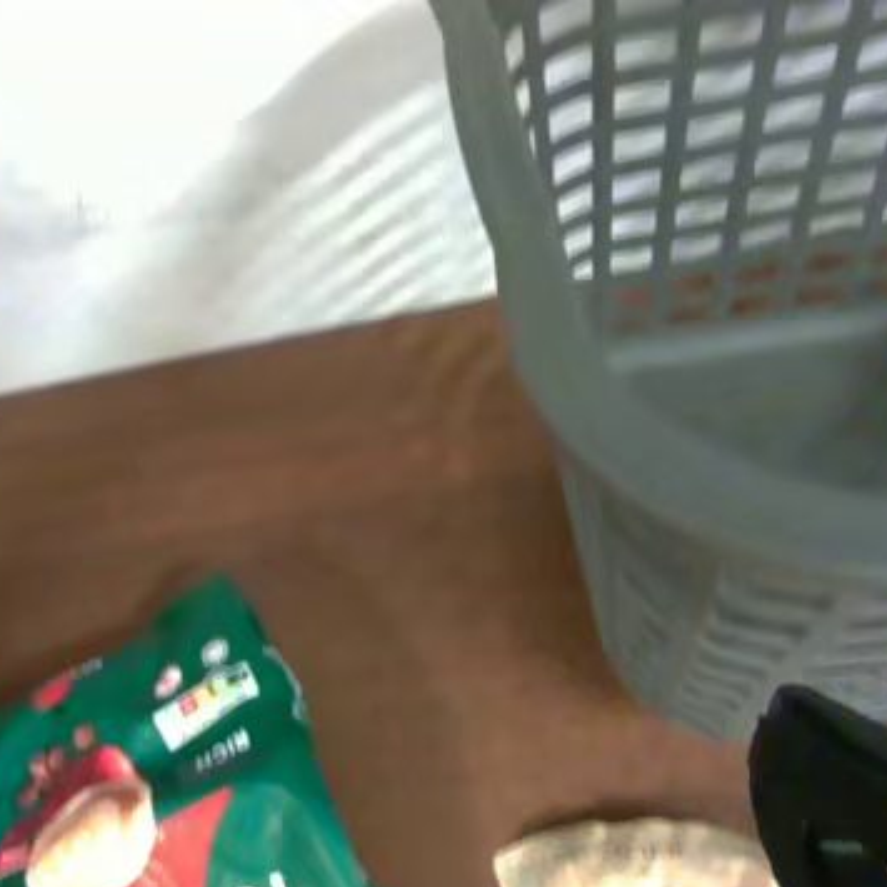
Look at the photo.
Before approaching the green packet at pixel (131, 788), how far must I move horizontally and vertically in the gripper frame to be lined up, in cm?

left: 9.9 cm, down: 20.9 cm

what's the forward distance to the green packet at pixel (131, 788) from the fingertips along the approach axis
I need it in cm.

17.5 cm

